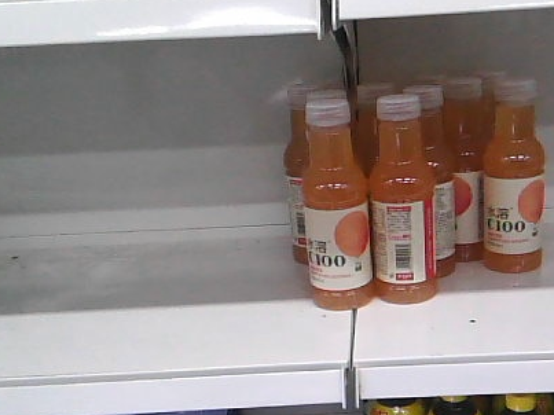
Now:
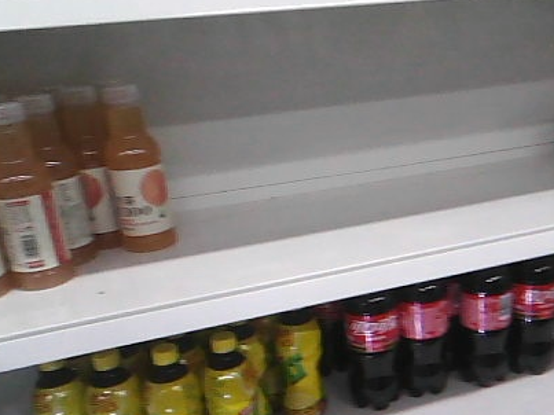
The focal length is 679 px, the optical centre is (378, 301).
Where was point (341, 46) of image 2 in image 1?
out of view
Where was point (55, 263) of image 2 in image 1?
[423, 277]
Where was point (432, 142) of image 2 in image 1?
out of view
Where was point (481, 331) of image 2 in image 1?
out of view
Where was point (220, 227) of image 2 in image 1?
out of view
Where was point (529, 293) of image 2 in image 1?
out of view
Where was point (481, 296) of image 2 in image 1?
out of view
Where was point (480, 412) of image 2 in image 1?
out of view
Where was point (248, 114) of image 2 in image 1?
out of view
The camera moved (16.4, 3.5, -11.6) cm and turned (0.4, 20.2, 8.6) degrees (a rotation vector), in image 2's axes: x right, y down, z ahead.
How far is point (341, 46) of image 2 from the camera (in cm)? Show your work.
Match in image 1: out of view, so can't triangulate
Estimated depth ≈ 99.3 cm
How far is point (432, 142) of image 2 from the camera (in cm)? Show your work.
Match in image 1: out of view, so can't triangulate
Estimated depth ≈ 110.6 cm
